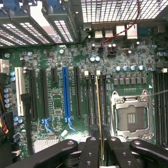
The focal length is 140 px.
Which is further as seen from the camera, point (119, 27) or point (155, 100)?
point (155, 100)

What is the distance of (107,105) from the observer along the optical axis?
0.253 metres

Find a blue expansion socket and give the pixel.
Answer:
[65,91]

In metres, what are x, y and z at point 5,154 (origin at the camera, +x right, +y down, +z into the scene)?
(-0.126, 0.114, 0.229)

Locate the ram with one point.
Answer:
(98, 101)

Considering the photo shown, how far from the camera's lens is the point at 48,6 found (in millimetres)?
146

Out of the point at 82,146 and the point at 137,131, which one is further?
the point at 137,131

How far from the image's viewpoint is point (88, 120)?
254mm

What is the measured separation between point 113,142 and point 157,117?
0.600 ft

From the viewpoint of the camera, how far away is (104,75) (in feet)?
0.784

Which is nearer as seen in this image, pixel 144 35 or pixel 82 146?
pixel 82 146

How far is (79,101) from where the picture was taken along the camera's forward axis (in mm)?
251

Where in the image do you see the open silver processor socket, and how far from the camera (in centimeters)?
(131, 115), 24.8 centimeters

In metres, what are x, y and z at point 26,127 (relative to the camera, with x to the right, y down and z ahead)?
(-0.103, 0.080, 0.255)

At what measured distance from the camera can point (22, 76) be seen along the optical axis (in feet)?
0.839

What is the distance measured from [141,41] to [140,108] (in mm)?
124

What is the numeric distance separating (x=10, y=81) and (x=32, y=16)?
5.97 inches

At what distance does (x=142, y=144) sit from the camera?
3.73 inches

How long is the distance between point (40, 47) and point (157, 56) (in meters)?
0.216

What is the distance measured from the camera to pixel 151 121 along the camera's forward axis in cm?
24.6
